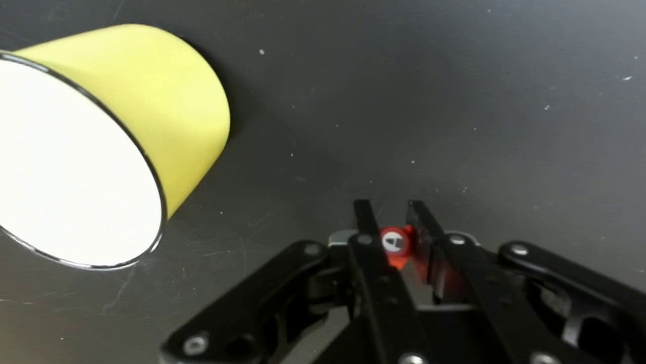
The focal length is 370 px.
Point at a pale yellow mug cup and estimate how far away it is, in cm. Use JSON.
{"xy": [115, 106], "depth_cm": 12.7}
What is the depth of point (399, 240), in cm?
15.8
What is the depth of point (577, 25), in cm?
16.7
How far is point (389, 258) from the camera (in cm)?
15.1
